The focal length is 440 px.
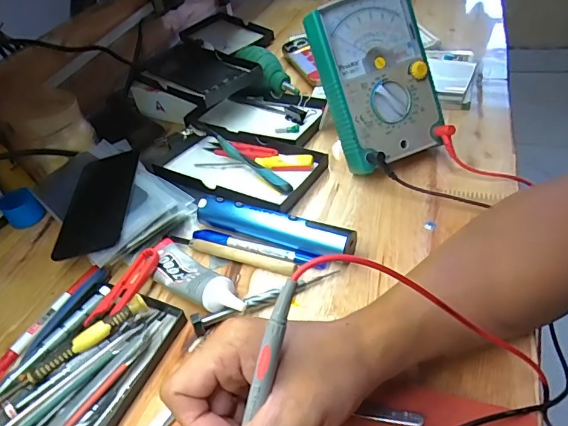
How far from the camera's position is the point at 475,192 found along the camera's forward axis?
0.434 meters

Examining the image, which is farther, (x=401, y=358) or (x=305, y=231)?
(x=305, y=231)

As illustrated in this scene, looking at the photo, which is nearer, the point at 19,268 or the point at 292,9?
the point at 19,268

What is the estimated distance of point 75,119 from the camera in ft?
1.734

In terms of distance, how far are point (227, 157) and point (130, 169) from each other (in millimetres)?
115

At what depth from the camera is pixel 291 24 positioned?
0.919 meters

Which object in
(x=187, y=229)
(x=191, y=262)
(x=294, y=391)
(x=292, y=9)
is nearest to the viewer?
(x=294, y=391)

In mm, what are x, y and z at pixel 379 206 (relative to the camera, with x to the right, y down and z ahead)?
(92, -7, 436)

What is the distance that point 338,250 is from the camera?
373mm

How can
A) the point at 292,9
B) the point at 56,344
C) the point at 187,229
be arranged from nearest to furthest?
the point at 56,344, the point at 187,229, the point at 292,9

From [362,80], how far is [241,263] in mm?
213

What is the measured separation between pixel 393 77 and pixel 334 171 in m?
0.115

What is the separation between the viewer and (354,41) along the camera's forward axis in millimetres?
433

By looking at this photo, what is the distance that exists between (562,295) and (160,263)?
30.7 centimetres

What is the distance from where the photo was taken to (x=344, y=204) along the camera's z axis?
1.460 ft

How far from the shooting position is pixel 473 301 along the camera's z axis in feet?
0.926

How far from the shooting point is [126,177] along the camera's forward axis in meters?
0.509

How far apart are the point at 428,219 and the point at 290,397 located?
0.846 feet

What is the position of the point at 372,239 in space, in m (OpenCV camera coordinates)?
(0.079, 0.024, 0.405)

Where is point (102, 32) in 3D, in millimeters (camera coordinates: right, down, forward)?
(-312, -311, 744)

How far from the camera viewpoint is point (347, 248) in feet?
1.225

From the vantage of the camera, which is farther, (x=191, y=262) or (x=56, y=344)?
(x=191, y=262)

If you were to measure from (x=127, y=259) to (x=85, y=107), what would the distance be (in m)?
0.396
